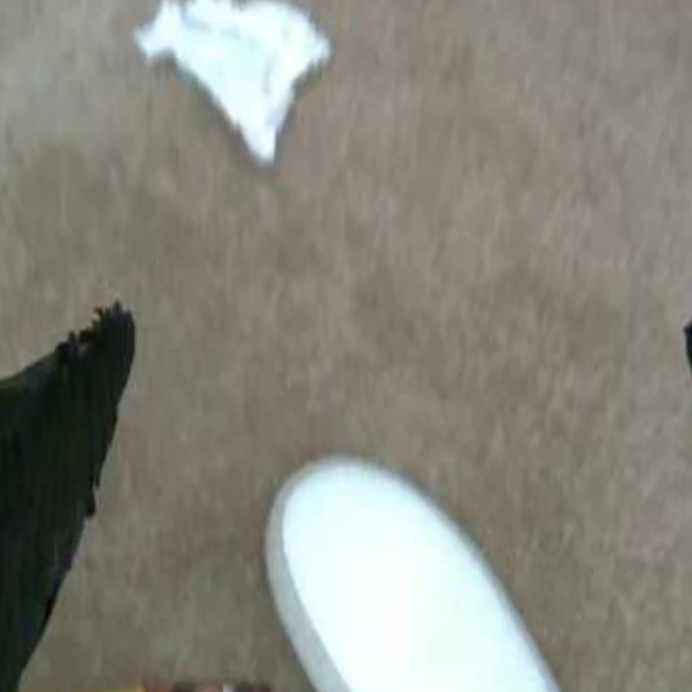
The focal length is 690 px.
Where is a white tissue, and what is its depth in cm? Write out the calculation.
Location: (253, 48)
Opposite edges: (207, 91), (288, 3)
Size in the image = sqrt((288 - 207)**2 + (91 - 3)**2) = 120 px
True size ~ 7.3 cm
Depth = focal length * true size / size in the image = 690 * 7.3 / 120 = 42.0 cm
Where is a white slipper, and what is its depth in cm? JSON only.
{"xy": [411, 642], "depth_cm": 29.7}
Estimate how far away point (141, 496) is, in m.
0.337
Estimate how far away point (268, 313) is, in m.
0.384
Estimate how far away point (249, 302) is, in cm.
38.4
